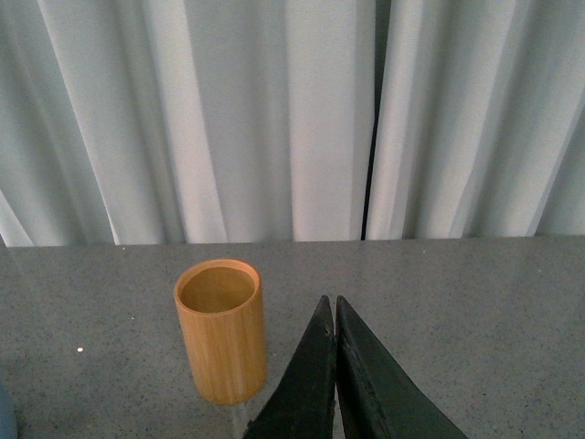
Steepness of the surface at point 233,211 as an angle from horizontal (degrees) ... 87 deg
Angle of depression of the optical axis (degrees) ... 30 deg
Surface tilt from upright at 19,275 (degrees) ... 90 deg
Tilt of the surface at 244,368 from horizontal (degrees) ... 89 deg
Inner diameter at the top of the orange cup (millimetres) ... 76mm
